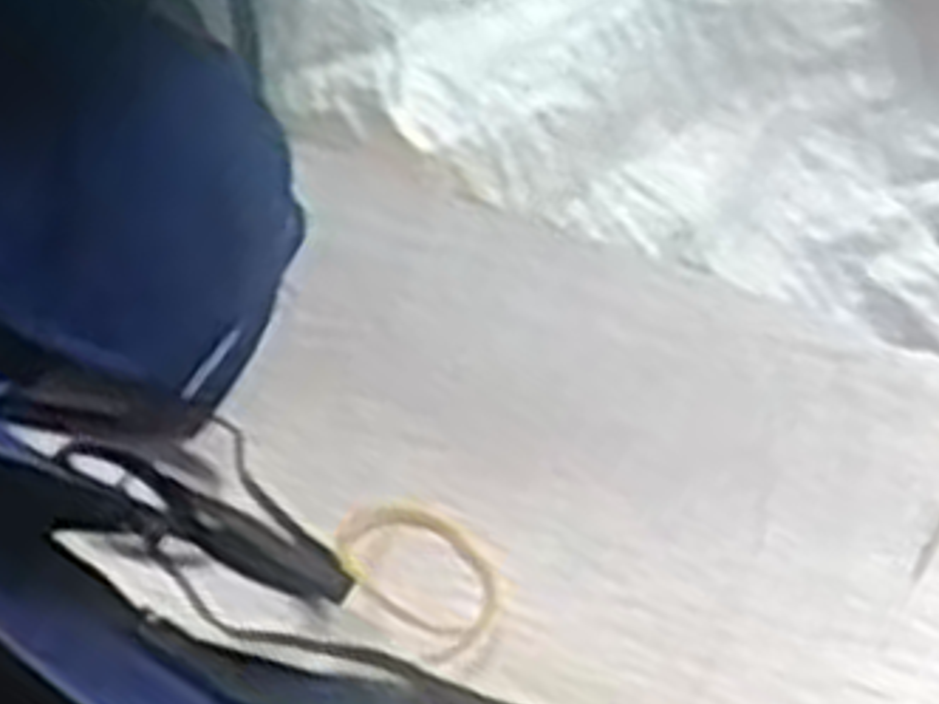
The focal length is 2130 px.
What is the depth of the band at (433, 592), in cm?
44.9
